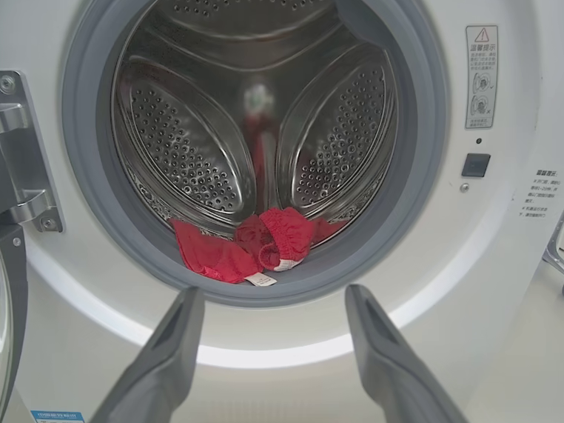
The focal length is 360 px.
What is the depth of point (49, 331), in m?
0.395
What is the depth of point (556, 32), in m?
0.262
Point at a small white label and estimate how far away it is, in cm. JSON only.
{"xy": [539, 196], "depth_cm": 32.9}
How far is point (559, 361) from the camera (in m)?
0.807
